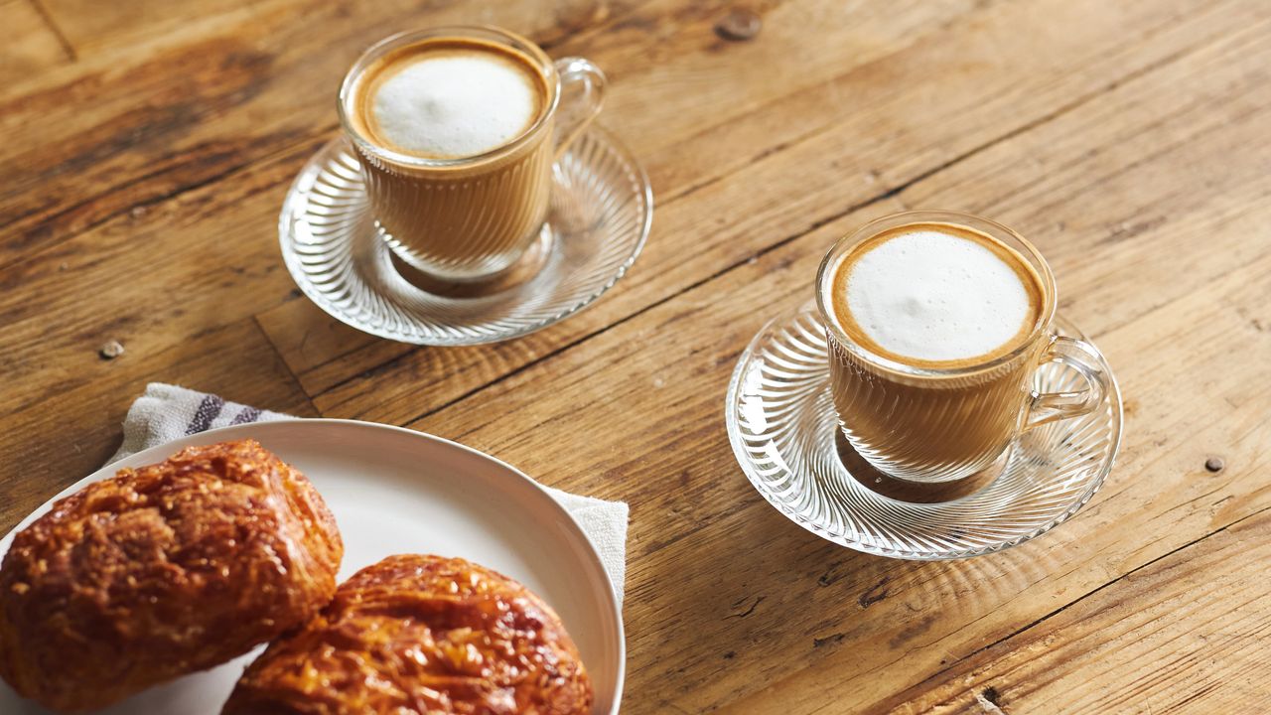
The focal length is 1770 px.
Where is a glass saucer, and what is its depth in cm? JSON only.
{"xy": [881, 501], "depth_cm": 57.7}
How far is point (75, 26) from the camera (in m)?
0.774
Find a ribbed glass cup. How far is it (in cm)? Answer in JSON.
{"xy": [949, 397], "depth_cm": 54.6}
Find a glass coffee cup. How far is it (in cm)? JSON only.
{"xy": [926, 374], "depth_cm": 53.4}
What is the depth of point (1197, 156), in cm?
69.2
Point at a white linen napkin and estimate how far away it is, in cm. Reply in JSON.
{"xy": [211, 414], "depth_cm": 60.2}
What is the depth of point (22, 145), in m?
0.716
